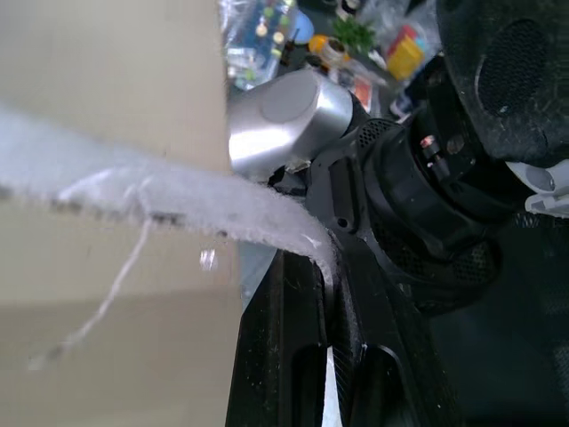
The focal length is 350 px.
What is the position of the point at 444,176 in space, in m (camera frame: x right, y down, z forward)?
(0.063, -0.015, 0.140)

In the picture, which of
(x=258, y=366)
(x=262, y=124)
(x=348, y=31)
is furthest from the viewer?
(x=348, y=31)

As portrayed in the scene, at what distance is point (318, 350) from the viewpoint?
6.2 cm

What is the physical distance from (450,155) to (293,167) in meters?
0.18

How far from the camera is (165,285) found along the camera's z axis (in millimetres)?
89

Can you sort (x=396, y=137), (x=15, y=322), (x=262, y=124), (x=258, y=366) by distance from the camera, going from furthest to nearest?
(x=262, y=124)
(x=396, y=137)
(x=15, y=322)
(x=258, y=366)

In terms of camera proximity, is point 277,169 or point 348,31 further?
point 348,31

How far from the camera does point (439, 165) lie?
14.2cm

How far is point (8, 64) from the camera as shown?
98 mm

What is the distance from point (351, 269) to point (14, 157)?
84 millimetres

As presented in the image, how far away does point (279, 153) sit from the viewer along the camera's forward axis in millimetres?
291

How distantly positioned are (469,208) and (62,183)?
0.14 m

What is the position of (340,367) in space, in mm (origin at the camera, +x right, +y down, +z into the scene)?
(11, 31, 71)

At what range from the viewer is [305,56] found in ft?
3.53

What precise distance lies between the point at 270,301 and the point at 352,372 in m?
0.02

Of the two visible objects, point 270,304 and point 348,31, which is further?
point 348,31

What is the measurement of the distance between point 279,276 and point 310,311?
1.1cm

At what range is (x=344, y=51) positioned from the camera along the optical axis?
1102 millimetres

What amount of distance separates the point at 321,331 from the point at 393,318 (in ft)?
0.05

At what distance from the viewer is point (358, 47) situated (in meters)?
1.12

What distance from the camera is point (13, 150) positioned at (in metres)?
0.09

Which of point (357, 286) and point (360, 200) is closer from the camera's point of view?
point (357, 286)

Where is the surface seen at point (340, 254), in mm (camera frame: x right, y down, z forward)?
(12, 9, 77)
